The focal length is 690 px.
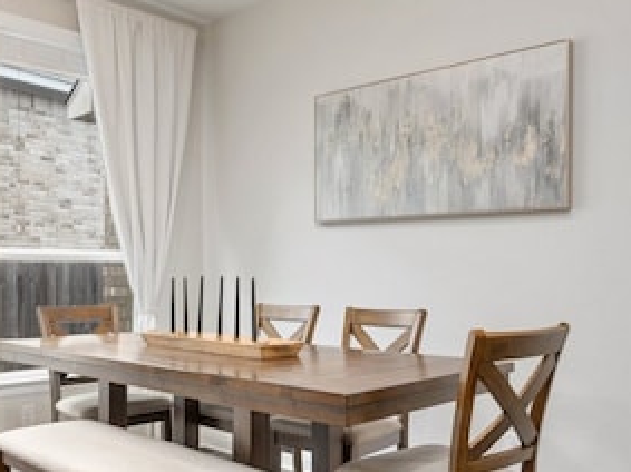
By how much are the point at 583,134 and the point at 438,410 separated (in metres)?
1.39

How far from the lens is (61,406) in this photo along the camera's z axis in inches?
113

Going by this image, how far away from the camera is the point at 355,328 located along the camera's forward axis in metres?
2.92

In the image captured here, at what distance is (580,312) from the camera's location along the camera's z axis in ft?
9.29

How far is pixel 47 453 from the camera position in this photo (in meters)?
2.04

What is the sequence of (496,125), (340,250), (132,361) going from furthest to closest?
(340,250), (496,125), (132,361)

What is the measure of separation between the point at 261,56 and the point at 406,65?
108 cm

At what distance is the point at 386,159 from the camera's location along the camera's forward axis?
3.45m

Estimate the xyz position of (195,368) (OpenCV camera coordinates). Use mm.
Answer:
(-349, 385, 1949)

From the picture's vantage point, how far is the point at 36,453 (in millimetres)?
2067

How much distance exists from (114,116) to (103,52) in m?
0.35

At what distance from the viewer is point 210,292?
435 cm

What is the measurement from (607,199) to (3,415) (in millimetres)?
3006

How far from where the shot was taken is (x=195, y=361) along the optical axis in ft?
6.92

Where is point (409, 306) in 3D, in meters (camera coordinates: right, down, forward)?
(0.45, 0.35, 3.35)

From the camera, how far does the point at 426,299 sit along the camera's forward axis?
3.29 m

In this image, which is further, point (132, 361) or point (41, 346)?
point (41, 346)

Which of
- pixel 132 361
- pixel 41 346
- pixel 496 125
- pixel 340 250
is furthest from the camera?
pixel 340 250

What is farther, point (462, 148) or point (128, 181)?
point (128, 181)

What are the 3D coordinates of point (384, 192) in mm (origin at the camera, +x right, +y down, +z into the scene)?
(338, -208, 3449)

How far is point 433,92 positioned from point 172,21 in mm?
1870

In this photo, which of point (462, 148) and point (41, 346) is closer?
point (41, 346)

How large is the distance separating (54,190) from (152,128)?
2.22 ft
